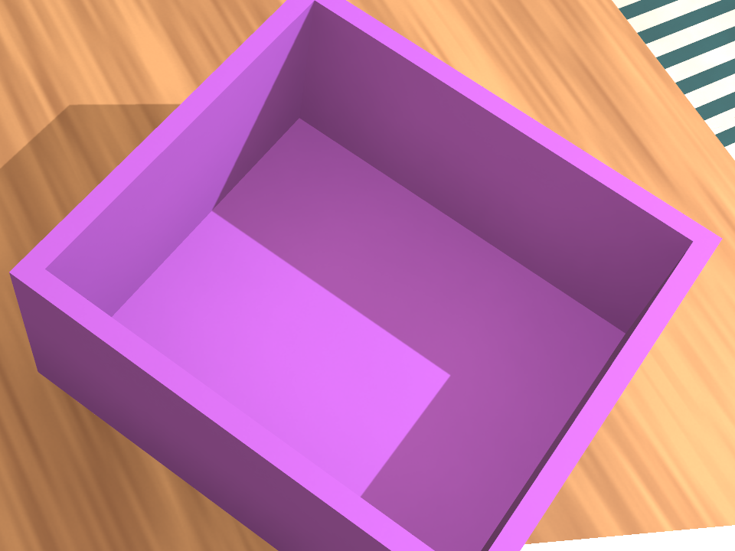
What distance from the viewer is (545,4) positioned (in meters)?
0.423

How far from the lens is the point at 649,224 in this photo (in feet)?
1.043

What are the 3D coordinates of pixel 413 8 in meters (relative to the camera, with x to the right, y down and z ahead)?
(0.016, -0.092, 0.415)

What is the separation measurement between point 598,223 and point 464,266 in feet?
0.164

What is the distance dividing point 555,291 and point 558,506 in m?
0.066

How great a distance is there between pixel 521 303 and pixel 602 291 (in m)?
0.024

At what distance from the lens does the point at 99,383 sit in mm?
307

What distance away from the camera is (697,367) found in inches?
14.29

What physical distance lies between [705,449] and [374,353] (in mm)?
100

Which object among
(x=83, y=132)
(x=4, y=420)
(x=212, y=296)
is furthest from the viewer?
(x=83, y=132)

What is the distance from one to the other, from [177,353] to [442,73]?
108 mm

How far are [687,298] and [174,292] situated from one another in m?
0.157

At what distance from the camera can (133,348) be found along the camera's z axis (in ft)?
0.916

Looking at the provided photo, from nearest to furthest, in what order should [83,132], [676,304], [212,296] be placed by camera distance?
[676,304] < [212,296] < [83,132]

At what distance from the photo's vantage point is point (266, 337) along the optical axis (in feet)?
1.136

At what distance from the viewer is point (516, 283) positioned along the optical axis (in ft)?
1.198

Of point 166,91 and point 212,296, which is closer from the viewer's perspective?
point 212,296

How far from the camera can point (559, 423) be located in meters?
0.345

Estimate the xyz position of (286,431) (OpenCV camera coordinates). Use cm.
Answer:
(-2.2, 4.3, 33.4)

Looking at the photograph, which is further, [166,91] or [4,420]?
[166,91]

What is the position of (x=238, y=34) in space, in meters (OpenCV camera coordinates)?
(-0.043, -0.080, 0.400)

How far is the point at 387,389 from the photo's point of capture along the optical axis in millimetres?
343

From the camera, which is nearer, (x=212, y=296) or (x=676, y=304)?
(x=676, y=304)
